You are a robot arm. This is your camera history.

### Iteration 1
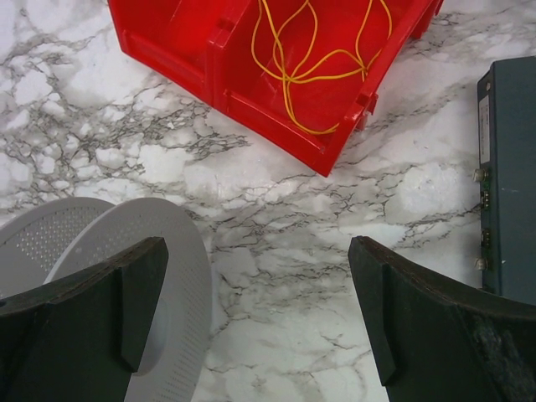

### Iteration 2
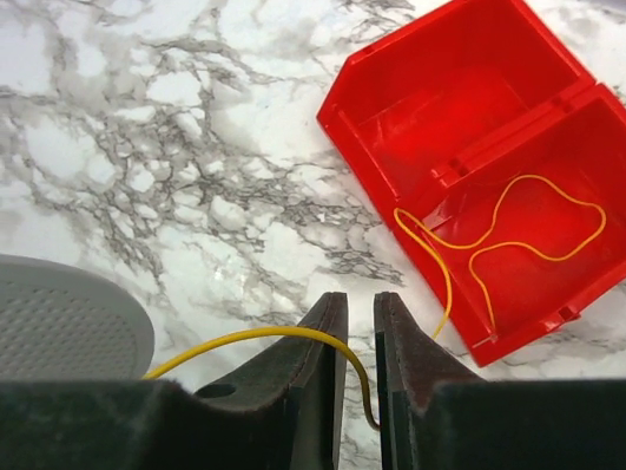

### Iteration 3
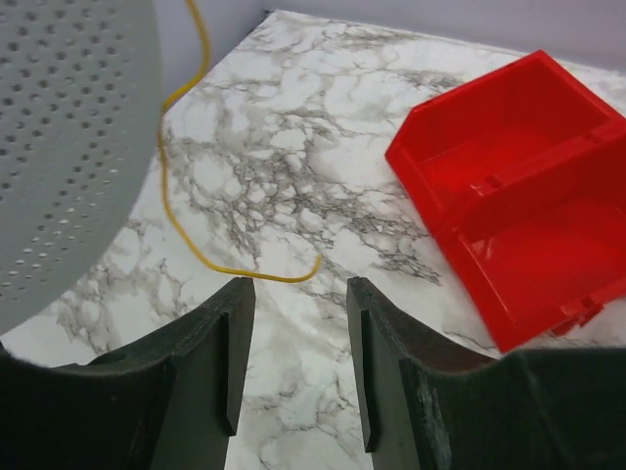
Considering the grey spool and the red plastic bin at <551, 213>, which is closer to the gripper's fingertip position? the grey spool
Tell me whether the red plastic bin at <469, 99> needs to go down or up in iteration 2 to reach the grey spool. down
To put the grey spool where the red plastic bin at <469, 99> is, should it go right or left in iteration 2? right
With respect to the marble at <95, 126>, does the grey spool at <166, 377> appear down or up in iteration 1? down
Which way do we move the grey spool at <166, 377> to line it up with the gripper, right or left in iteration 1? right
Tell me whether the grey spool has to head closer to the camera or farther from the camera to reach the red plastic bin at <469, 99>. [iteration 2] farther
